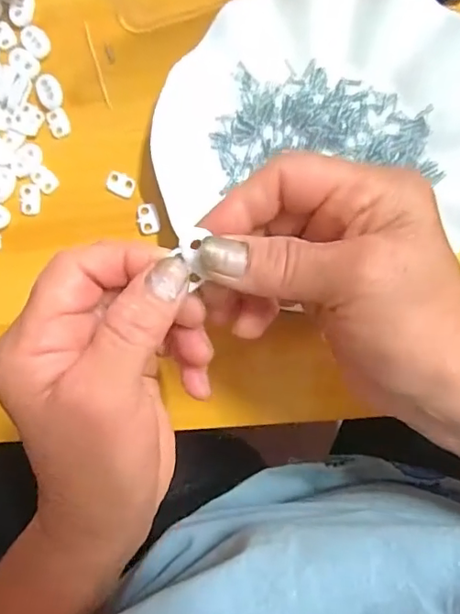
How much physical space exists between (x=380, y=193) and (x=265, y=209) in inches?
1.80

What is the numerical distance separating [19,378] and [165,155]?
0.171 m

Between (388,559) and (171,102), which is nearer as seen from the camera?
(388,559)

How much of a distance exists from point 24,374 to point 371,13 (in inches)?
10.69

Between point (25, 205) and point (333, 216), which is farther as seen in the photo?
point (25, 205)

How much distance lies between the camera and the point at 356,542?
22.2 centimetres

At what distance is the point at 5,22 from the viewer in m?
0.379

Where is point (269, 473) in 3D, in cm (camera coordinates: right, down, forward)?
(2.7, 11.3, 35.7)

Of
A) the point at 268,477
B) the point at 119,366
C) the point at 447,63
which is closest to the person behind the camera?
the point at 119,366

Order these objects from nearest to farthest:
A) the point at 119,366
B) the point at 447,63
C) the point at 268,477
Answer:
the point at 119,366
the point at 447,63
the point at 268,477

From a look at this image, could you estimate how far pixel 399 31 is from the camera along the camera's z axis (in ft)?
1.043

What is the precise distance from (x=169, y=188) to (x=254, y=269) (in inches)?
5.07

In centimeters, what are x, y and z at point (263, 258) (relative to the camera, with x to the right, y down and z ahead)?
(1.3, -1.8, 20.9)

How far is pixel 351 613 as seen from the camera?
0.672 feet

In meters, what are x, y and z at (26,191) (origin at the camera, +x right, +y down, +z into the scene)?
(-0.130, -0.072, 0.356)

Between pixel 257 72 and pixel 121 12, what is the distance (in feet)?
0.342

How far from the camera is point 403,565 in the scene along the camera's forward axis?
0.692ft

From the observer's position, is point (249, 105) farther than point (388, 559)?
Yes

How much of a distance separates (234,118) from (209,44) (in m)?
0.043

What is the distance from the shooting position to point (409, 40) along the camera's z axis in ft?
1.040

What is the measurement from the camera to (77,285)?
214mm

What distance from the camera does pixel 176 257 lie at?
0.218 m

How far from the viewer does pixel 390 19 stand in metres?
0.318
